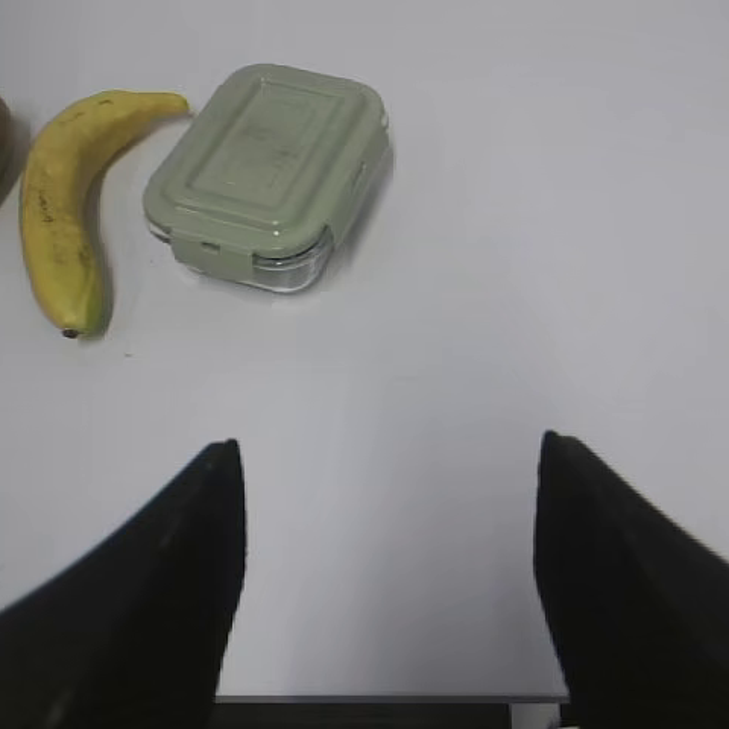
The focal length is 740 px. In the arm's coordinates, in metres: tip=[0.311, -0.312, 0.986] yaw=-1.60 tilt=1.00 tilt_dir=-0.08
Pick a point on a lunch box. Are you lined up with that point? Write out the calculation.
Lunch box: pixel (269, 173)
Where the gripper would land, going straight down: (338, 693)
Gap right in the picture ≈ -0.045 m
Gap up in the picture ≈ 0.246 m
Picture right, in the arm's axes = (cos(yaw), sin(yaw)) = (cos(-1.60), sin(-1.60)) = (-0.029, -1.000)
Picture up, in the arm's axes = (-sin(yaw), cos(yaw)) = (1.000, -0.029)
Move = gap right × picture right + gap up × picture up = -0.045 × (-0.029, -1.000) + 0.246 × (1.000, -0.029) = (0.247, 0.038) m
Goal = tip + move = (0.311, -0.312) + (0.247, 0.038) = (0.558, -0.274) m
Length of the move = √(0.247² + 0.038²) = 0.250 m
Lined up (within 0.02 m)? 0.250 ≥ 0.02, so no
